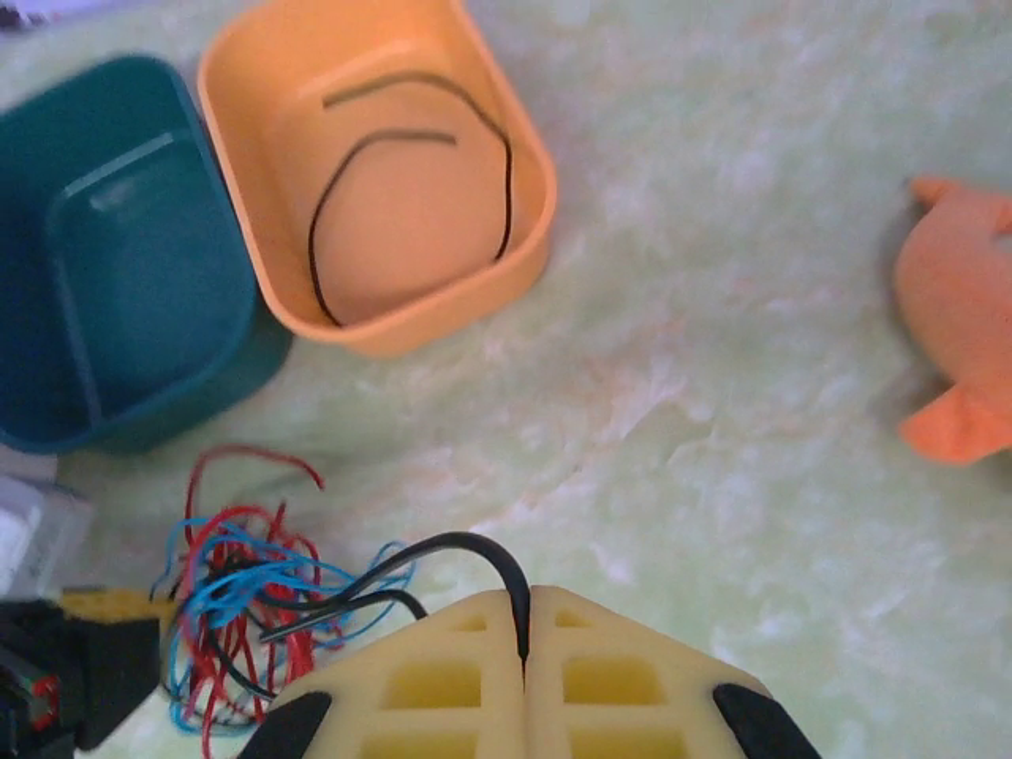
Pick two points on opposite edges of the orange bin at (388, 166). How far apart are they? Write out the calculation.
True span: about 16.5 cm
Opposite edges: (237, 209), (525, 115)
Span in the image = sqrt((525 - 237)^2 + (209 - 115)^2) = 303 px
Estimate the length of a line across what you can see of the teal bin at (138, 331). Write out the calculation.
True span: about 24.7 cm
Opposite edges: (145, 57), (145, 449)
Span in the image = 449 - 57 = 392 px
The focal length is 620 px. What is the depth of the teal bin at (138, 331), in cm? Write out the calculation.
Distance = focal length * true span / span in the image = 620 * 24.7 / 392 = 39.1 cm
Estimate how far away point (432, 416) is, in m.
0.35
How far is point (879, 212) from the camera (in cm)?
34.7
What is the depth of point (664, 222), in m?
0.37
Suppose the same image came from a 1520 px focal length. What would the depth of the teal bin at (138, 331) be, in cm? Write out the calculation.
Distance = focal length * true span / span in the image = 1520 * 24.7 / 392 = 95.8 cm
